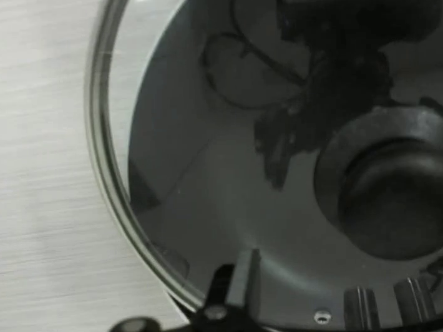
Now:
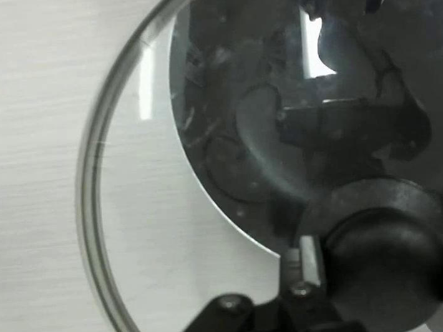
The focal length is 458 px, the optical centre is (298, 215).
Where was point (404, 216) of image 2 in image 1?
moved
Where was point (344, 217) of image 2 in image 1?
moved
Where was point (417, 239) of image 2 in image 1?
moved
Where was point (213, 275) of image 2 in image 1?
out of view
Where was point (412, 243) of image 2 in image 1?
moved
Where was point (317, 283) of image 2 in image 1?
on the gripper
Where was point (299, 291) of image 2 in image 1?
on the gripper
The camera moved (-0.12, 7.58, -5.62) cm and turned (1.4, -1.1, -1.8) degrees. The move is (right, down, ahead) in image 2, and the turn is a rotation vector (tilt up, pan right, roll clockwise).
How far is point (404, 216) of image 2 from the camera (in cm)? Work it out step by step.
Match in image 1: it moved, so can't triangulate
Estimated depth ≈ 15.6 cm
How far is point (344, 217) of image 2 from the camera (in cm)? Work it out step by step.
Match in image 1: it moved, so can't triangulate
Estimated depth ≈ 16.3 cm
